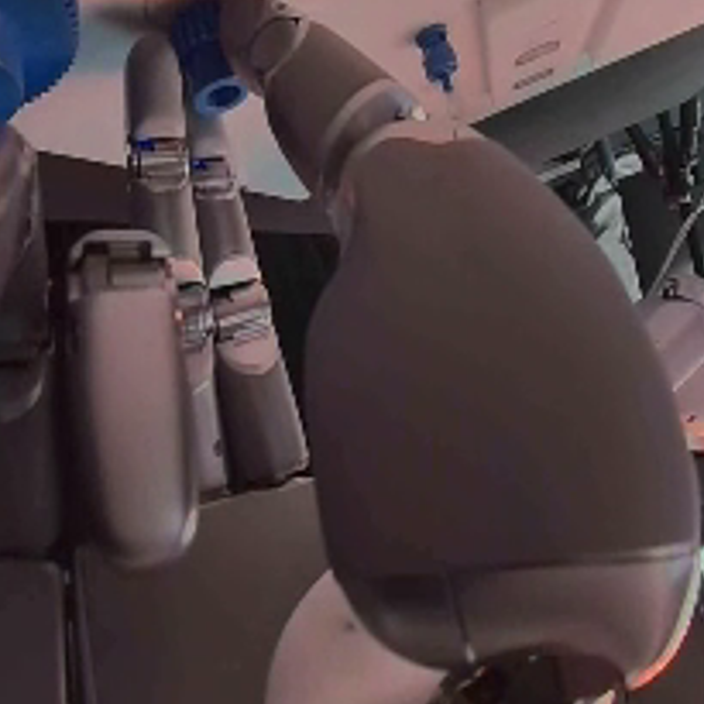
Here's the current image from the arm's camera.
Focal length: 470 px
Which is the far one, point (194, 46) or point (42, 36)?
Point (194, 46)

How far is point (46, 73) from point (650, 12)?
26.0 cm

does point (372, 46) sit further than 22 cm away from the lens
No

